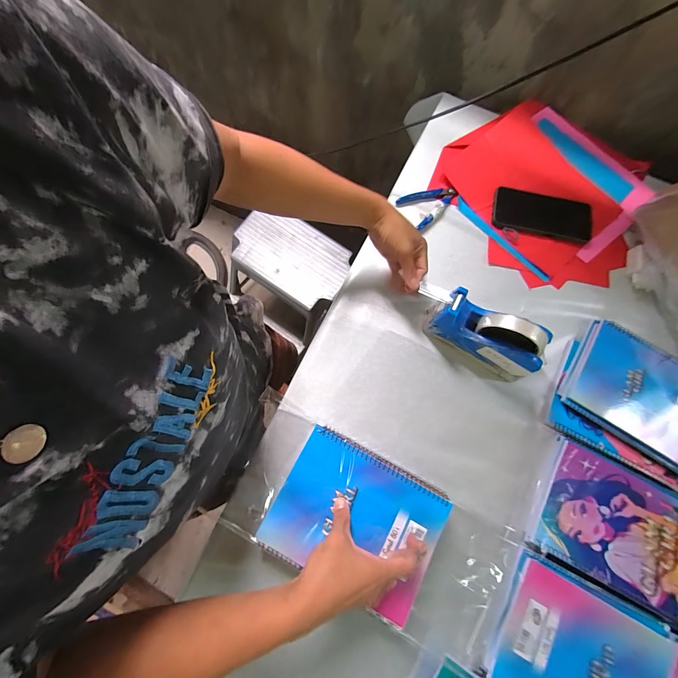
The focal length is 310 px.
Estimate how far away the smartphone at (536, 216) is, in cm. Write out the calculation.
Edges: (492, 206), (592, 226)
True span parallel to the image plane ≈ 18.1 cm
Span in the image = √((592 - 492)² + (226 - 206)²) = 102 px
Depth = focal length · true span / span in the image = 310 · 18.1 / 102 = 55.0 cm
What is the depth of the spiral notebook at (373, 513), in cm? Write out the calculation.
Edges: (282, 484), (427, 565)
True span parallel to the image plane ≈ 20.4 cm
Span in the image = √((427 - 282)² + (565 - 484)²) = 166 px
Depth = focal length · true span / span in the image = 310 · 20.4 / 166 = 38.1 cm
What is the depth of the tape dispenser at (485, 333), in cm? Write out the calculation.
Edges: (419, 292), (544, 353)
True span parallel to the image plane ≈ 20.0 cm
Span in the image = √((544 - 419)² + (353 - 292)²) = 139 px
Depth = focal length · true span / span in the image = 310 · 20.0 / 139 = 44.6 cm
